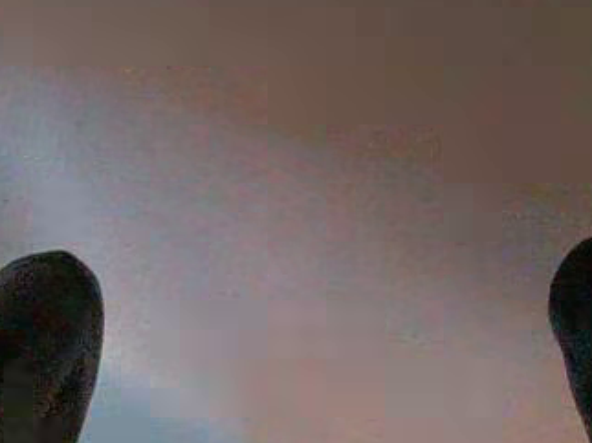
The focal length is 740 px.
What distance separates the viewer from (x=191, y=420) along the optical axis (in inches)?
8.69

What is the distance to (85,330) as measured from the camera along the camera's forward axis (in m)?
0.091

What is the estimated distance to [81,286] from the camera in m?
0.094

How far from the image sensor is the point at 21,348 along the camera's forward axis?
0.071m

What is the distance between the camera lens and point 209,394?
21.5 centimetres

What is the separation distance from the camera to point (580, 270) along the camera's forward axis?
0.315ft
